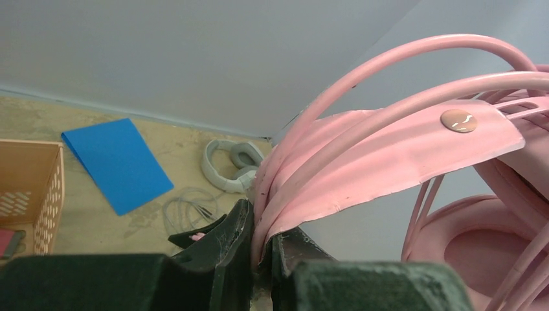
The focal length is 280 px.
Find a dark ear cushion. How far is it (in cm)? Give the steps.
Position in the image: (245, 155)
Endpoints: (230, 157), (258, 153)
Size in pixels = sqrt((258 - 230)^2 + (157 - 153)^2) = 28 px
Real size: about 9.7 cm
Depth = focal length * real size / size in pixels = 280 * 9.7 / 28 = 97.0 cm
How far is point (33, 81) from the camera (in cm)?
61.1
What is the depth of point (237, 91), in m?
0.858
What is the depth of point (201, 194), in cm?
78.2
